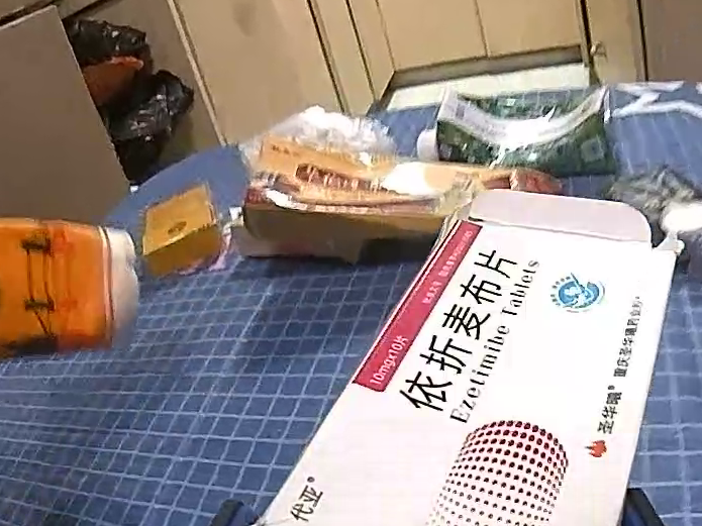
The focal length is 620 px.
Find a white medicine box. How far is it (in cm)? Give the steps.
Pixel: (491, 418)
Edge pixels: (355, 376), (633, 457)
Apparent size = √((633 − 355)² + (457 − 376)²) = 290 px
True size ≈ 6.0 cm
Distance from the camera = focal length × true size / apparent size = 620 × 6.0 / 290 = 12.8 cm
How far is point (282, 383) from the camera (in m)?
0.276
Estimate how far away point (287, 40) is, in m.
1.422
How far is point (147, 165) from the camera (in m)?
1.056
